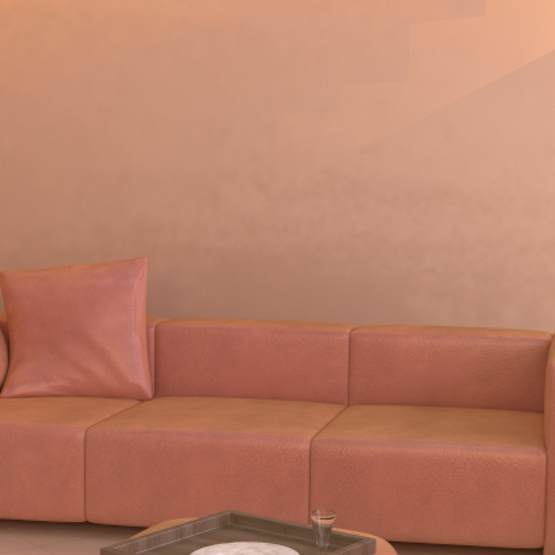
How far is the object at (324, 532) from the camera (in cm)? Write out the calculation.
Edge pixels: (322, 509), (322, 551)
True span ≈ 9.3 cm
Span in the image = 551 - 509 = 42 px
Focal length ≈ 1210 px
Distance = focal length · true span / span in the image = 1210 · 9.3 / 42 = 267.9 cm
